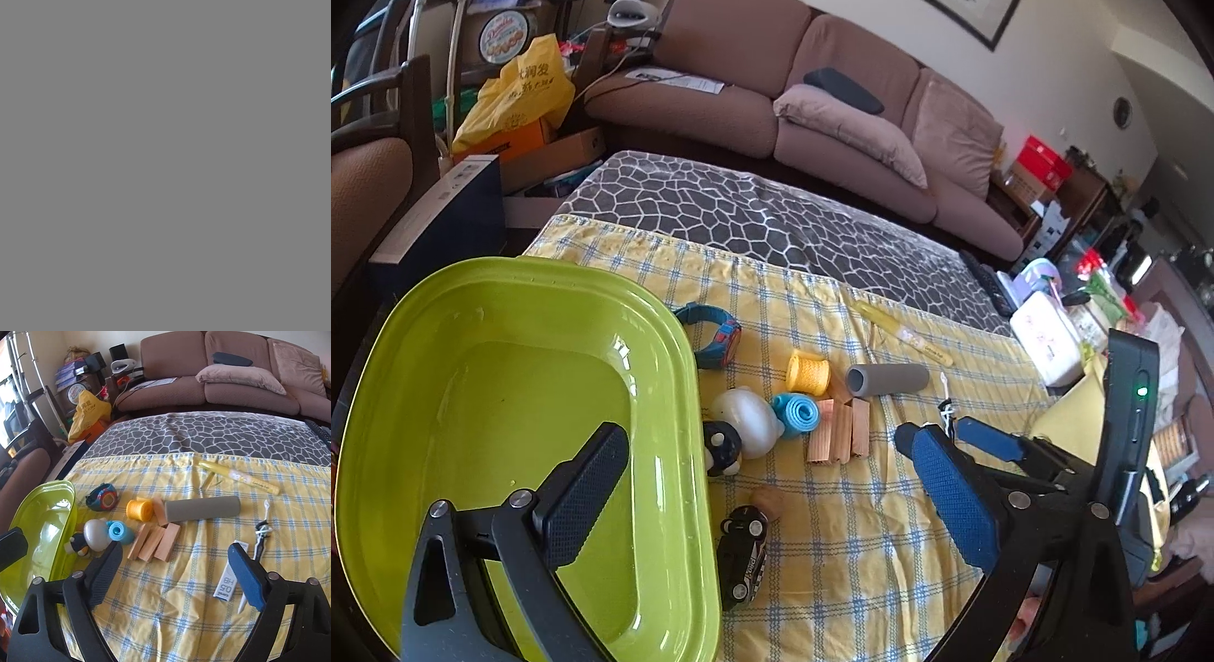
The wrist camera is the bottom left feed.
- Compute the depth of the blue watch located at (102, 498) in camera coordinates.
1. 233 millimetres
2. 147 millimetres
- 1
- Find the true width of the grey tube located at (201, 510).
1. 47 millimetres
2. 28 millimetres
- 2
- Estimate the physical length of the grey tube located at (201, 510) from the picture.
1. 167 millimetres
2. 99 millimetres
3. 282 millimetres
- 2
- Given the brown sofa located at (229, 395) and the yellow spool located at (139, 509), return the one closer to the camera.
1. the yellow spool
2. the brown sofa
- 1
- So how far away from us is the dark patterned cover located at (204, 435) in this picture?
1. 351 millimetres
2. 176 millimetres
3. 88 millimetres
- 1
